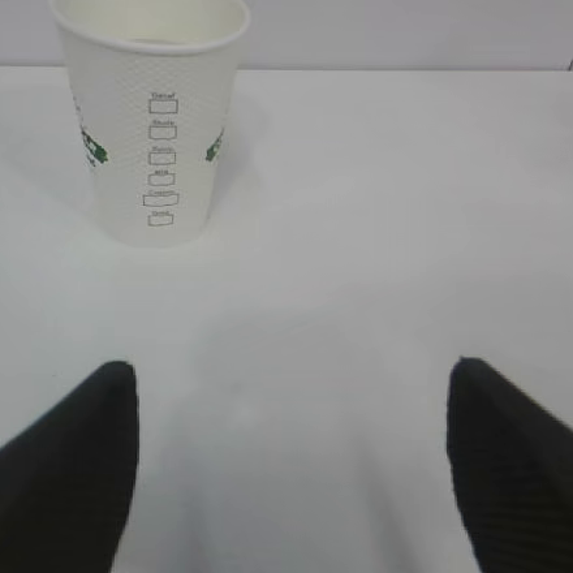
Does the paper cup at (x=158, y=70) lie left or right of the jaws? Left.
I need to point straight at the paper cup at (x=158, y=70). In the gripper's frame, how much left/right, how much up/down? Left 54 millimeters and up 47 millimeters.
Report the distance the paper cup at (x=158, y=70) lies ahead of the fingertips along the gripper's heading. About 163 millimeters.
